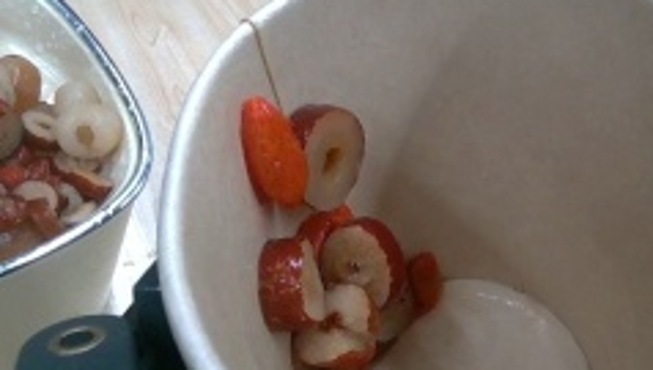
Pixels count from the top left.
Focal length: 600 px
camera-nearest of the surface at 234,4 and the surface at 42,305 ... The surface at 42,305.
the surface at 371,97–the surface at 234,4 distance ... 384 millimetres.
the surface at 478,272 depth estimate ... 163 millimetres.
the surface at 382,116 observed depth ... 127 millimetres.
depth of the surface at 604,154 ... 108 millimetres.
